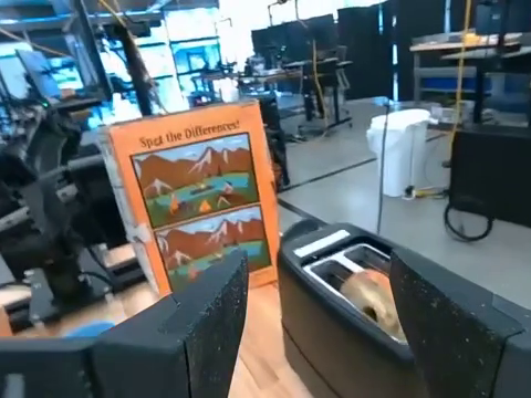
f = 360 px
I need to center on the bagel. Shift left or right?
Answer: Right
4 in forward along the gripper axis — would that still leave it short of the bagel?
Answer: Yes
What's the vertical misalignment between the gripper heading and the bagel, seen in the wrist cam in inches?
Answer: Down: 5.2 in
